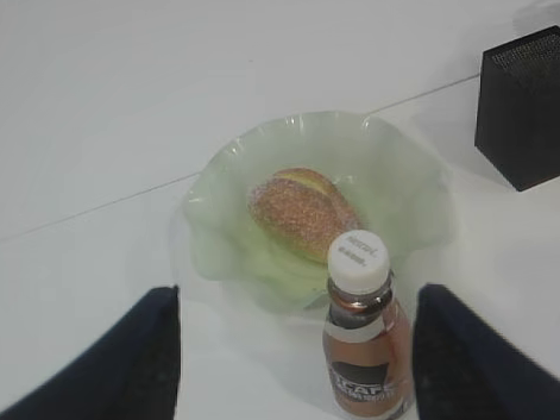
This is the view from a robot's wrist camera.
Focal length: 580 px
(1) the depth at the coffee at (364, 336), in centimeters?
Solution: I'd estimate 33.4 centimeters.
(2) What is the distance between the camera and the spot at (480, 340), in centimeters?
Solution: 9.6 centimeters or so.
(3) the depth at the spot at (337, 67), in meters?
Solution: Roughly 0.682 meters.
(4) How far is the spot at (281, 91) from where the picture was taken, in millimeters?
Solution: Close to 671 millimeters.
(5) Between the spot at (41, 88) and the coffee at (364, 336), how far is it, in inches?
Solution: Best guess: 23.5 inches.
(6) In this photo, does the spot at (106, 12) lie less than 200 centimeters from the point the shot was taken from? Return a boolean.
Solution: true
